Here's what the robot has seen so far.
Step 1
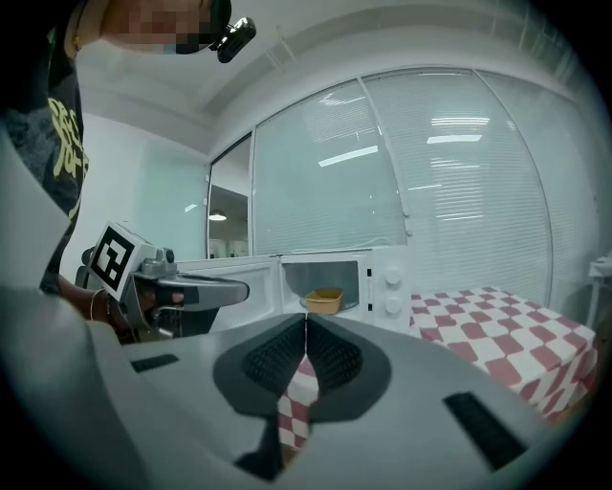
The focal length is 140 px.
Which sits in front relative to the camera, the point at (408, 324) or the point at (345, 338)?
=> point at (345, 338)
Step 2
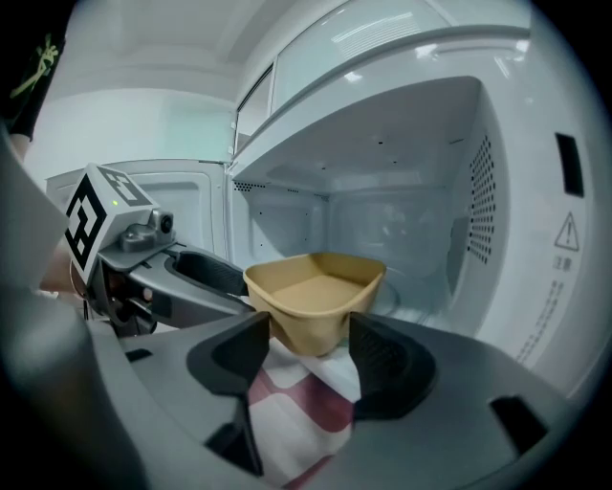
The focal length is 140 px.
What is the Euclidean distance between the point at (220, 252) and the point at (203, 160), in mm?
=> 149
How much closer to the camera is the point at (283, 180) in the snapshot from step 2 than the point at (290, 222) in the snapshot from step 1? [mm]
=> 732
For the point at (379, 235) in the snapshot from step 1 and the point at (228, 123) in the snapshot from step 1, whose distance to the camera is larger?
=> point at (228, 123) in the snapshot from step 1
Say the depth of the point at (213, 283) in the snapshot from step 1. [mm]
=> 131
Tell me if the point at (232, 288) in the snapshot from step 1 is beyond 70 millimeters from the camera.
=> Yes.
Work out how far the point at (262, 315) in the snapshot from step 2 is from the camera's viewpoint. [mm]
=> 86
